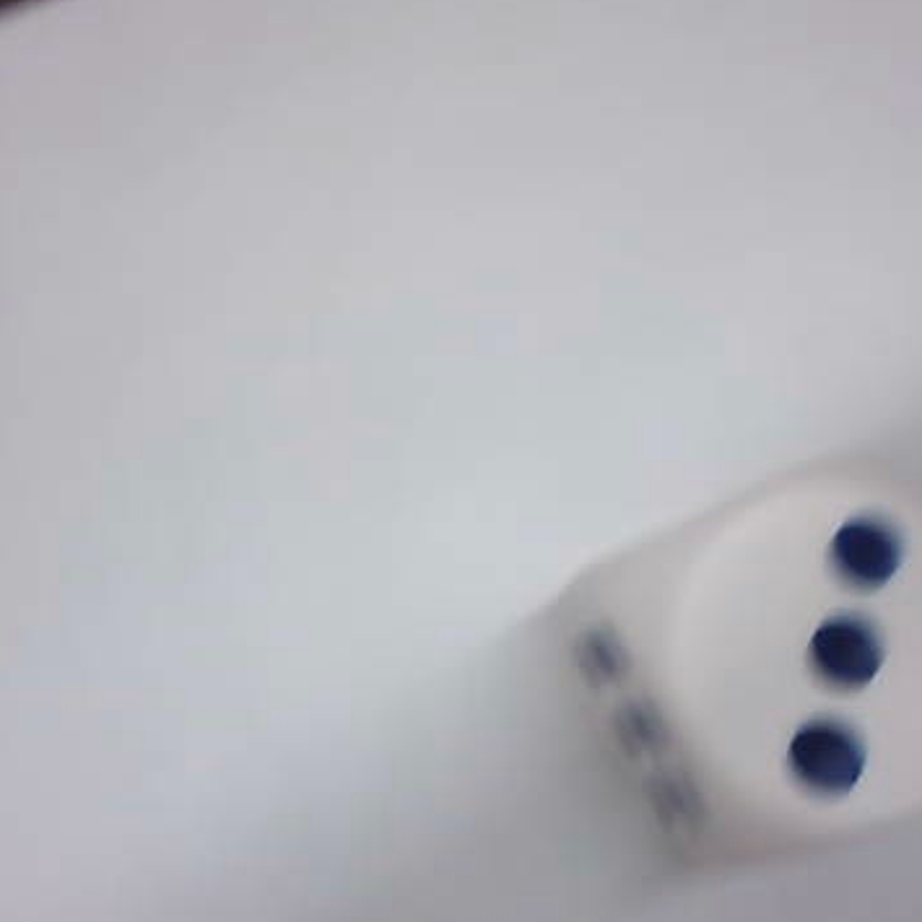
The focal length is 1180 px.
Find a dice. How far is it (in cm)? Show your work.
Location: (796, 658)
Endpoints: (727, 505), (871, 824)
Span in pixels = √((871 − 727)² + (824 − 505)²) = 350 px
Physical span ≈ 7.3 cm
Distance from the camera = focal length × physical span ÷ span in pixels = 1180 × 7.3 ÷ 350 = 24.6 cm
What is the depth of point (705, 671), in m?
0.248
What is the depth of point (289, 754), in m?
0.329
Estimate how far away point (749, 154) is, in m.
0.377
